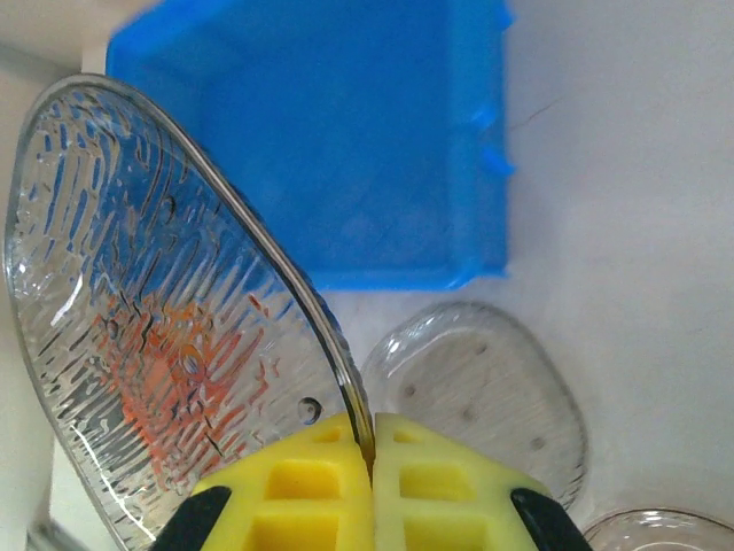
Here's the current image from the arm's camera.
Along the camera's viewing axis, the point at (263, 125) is forty-two centimetres out.
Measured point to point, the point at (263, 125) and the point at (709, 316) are thirty-seven centimetres apart.
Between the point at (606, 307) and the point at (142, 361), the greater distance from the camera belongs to the point at (606, 307).
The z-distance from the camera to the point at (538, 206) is twenty-eight centimetres.
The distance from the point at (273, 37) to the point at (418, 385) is thirty-two centimetres.
